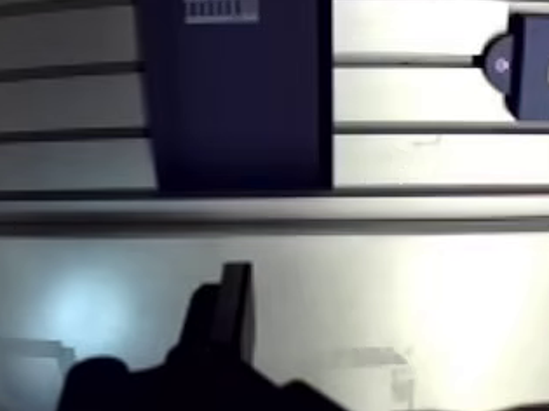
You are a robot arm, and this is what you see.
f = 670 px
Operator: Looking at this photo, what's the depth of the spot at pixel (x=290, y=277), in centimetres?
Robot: 52.0 centimetres.
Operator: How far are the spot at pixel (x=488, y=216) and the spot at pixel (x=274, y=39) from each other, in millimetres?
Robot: 214 millimetres.
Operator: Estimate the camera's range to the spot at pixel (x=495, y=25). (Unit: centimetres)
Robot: 43.8 centimetres.
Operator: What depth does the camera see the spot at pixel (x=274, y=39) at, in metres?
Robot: 0.447 metres.
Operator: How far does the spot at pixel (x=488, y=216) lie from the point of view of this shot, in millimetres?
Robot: 502 millimetres.
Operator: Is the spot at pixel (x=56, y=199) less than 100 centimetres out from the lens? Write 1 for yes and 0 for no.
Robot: 1
